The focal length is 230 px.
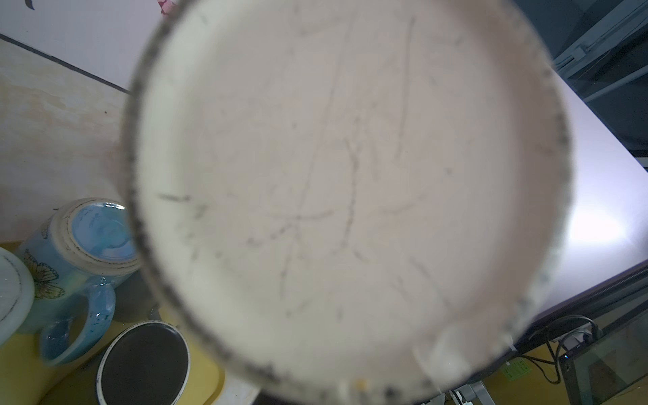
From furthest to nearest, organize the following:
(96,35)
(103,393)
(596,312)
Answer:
(596,312), (96,35), (103,393)

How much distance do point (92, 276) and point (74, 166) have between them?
25.0 centimetres

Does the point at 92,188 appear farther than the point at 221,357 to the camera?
Yes

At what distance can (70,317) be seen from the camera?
9.02 inches

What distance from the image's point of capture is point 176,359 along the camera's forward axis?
0.233 meters

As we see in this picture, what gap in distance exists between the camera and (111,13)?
17.92 inches

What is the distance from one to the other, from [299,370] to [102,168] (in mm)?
515

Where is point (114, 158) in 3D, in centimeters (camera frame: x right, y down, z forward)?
(-39.0, -5.9, 41.3)

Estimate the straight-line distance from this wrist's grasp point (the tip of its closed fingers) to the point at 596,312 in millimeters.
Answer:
816

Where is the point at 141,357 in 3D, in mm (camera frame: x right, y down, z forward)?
(-173, 144, 210)

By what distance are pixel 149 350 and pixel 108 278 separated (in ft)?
0.245

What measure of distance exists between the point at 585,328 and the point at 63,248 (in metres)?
0.835

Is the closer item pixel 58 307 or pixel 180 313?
pixel 180 313

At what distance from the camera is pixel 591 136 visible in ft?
1.943

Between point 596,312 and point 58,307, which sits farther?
point 596,312

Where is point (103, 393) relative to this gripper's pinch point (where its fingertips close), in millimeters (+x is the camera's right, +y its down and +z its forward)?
(-175, 96, 83)

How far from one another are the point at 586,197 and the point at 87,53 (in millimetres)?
1220

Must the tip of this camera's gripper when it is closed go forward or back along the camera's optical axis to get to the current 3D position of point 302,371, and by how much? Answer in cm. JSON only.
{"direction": "back", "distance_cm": 5.5}

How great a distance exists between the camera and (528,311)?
0.144ft

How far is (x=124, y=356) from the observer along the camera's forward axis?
0.200 m

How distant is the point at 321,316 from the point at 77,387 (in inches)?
11.07

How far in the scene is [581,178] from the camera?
0.593m

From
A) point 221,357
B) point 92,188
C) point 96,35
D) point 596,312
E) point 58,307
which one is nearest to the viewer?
point 221,357

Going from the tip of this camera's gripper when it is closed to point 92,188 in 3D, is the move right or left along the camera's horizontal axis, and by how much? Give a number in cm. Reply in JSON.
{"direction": "left", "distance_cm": 36.5}

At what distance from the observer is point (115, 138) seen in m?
0.436

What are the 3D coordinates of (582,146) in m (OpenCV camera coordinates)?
(0.673, -0.115, 0.596)

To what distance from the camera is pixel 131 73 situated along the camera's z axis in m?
0.552
